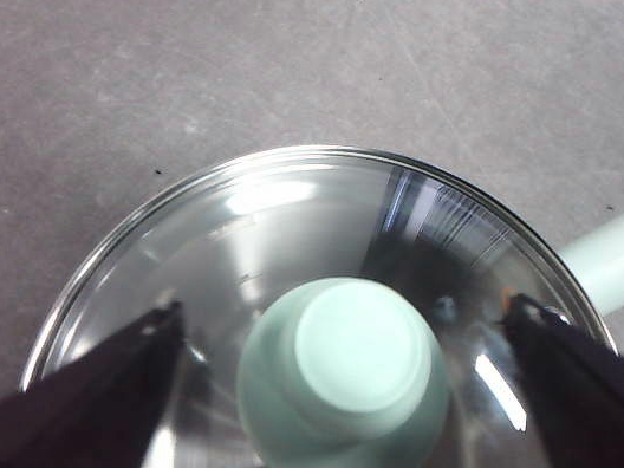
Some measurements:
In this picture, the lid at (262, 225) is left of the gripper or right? Left.
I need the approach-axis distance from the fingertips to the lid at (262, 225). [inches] ~1.7 in.
